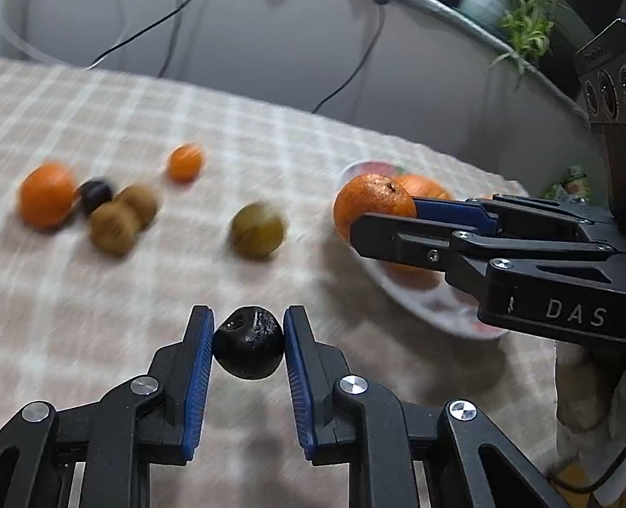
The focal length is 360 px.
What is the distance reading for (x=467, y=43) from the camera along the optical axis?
504mm

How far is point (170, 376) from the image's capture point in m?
0.08

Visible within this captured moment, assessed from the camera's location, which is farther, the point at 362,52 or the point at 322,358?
the point at 362,52

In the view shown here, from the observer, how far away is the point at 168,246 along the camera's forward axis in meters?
0.20

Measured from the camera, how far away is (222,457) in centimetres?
13.7

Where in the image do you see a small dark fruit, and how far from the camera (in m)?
[248,344], 0.111 m

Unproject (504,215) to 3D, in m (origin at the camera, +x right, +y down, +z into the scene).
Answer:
(0.100, -0.018, 0.168)

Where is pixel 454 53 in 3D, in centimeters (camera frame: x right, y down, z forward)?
(25.6, -32.9, 51.9)

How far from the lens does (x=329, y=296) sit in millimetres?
227

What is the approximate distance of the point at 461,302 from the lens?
10.25 inches

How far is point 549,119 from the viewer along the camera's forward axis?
66.2cm

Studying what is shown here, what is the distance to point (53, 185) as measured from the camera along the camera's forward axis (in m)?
0.16

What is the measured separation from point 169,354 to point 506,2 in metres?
0.74

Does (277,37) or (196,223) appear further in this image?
(277,37)

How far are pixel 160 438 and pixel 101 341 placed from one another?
0.339 ft

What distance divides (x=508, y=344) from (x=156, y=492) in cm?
27.4

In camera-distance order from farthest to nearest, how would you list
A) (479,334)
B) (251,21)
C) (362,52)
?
(362,52) → (251,21) → (479,334)

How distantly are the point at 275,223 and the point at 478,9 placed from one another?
64.0 cm
